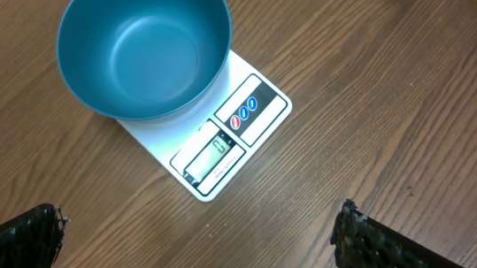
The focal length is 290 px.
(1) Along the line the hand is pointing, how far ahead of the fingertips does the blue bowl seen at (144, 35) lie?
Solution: 27 centimetres along the approach axis.
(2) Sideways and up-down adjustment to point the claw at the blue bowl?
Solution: 6 centimetres to the left and 1 centimetre up, roughly.
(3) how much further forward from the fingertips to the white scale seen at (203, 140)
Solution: About 20 centimetres.
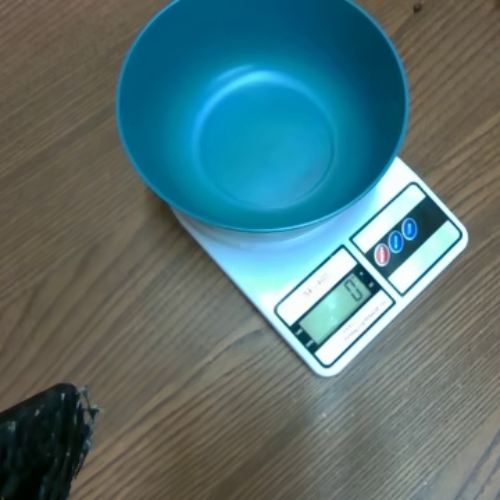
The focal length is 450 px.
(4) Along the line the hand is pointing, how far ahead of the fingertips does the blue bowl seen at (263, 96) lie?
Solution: 27 centimetres along the approach axis.
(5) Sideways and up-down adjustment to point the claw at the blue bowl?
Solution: 3 centimetres to the left and 3 centimetres up, roughly.
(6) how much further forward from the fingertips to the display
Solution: About 19 centimetres.
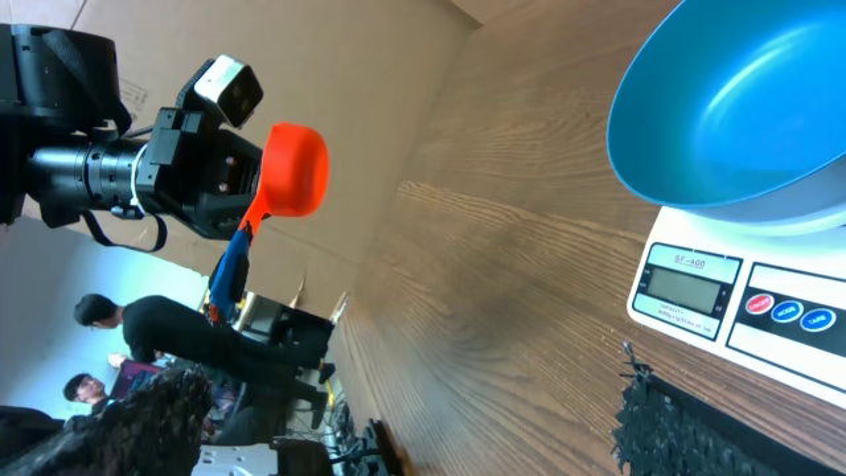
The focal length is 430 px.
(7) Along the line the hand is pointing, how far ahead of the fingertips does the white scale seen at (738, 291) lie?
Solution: 16 centimetres along the approach axis.
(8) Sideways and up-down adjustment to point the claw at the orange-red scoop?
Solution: 8 centimetres to the left and 0 centimetres up, roughly.
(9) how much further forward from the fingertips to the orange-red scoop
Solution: About 19 centimetres.
